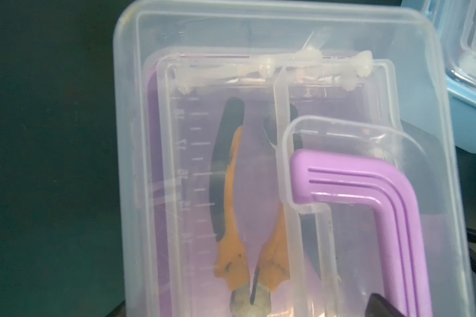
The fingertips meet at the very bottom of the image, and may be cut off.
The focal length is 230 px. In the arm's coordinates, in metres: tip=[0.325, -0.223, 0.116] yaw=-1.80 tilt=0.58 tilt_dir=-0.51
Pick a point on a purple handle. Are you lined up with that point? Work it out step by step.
Purple handle: at (388, 211)
Spot straight below the gripper: (233, 256)
Offset right in the image ~ 0.044 m
Offset up in the image ~ 0.040 m
Image right, in the arm's axes = (cos(yaw), sin(yaw)) = (cos(-1.80), sin(-1.80)) = (-0.227, -0.974)
Image up, in the arm's axes = (-sin(yaw), cos(yaw)) = (0.974, -0.227)
Move = offset right * image right + offset up * image up = 0.044 * (-0.227, -0.974) + 0.040 * (0.974, -0.227) = (0.029, -0.052) m
New position = tip + move = (0.325, -0.223) + (0.029, -0.052) = (0.354, -0.275) m
Distance to move = sqrt(0.029**2 + (-0.052)**2) = 0.060 m
Lined up (within 0.02 m)? 0.060 >= 0.02, so no
